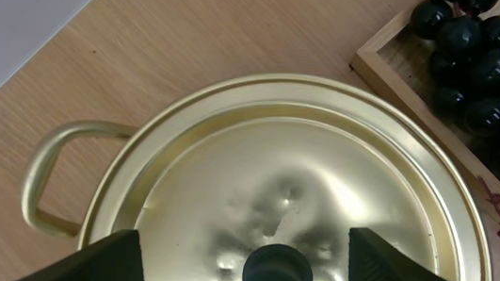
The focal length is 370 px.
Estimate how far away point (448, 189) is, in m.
0.149
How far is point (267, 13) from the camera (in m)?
0.231
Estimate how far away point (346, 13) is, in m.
0.228
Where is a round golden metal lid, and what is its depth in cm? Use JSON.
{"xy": [292, 160], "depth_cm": 15.4}
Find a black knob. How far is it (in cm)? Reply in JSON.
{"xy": [278, 273], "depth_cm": 12.3}
